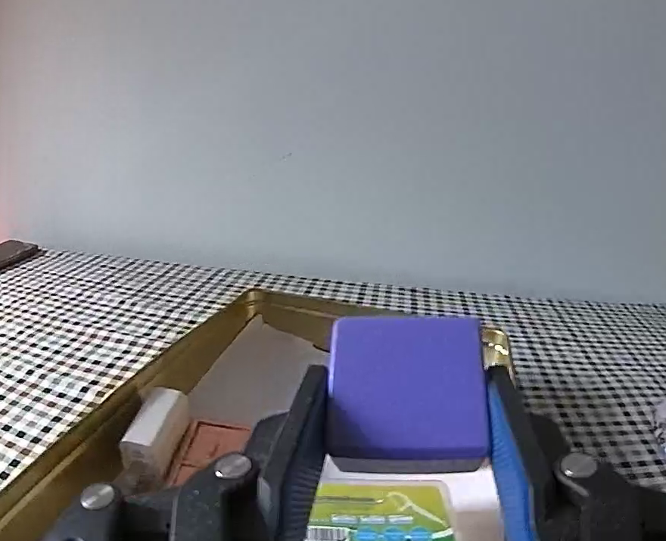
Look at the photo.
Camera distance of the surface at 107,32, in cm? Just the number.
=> 47.5
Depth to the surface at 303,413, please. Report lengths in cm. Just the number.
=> 9.6
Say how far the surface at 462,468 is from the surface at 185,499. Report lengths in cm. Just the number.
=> 6.6
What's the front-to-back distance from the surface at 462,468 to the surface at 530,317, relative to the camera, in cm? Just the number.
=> 35.5
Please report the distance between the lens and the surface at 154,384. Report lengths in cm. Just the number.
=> 23.7
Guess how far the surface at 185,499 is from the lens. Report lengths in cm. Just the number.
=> 6.9
